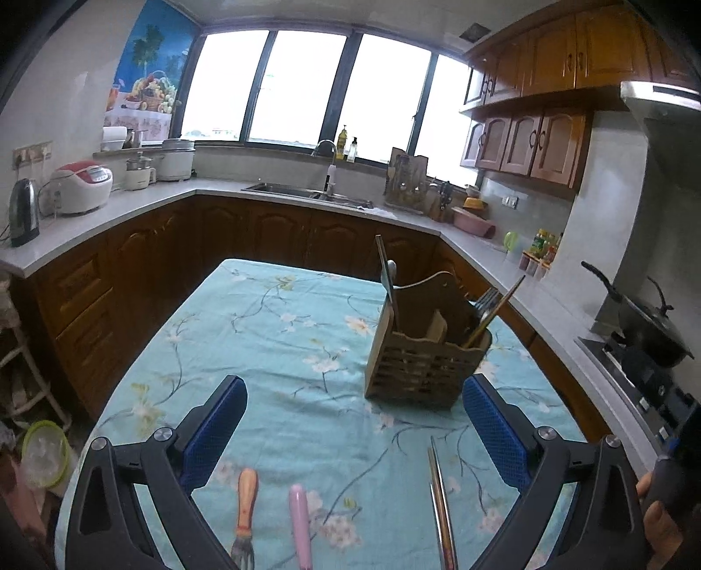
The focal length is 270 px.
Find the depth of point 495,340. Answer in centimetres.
about 58.9 cm
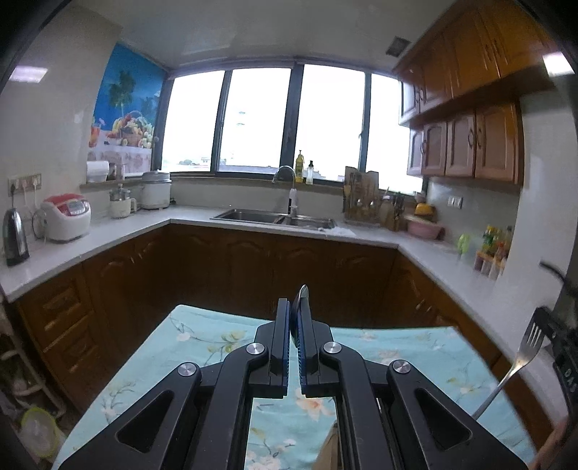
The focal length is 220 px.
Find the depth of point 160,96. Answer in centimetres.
about 153.7 cm
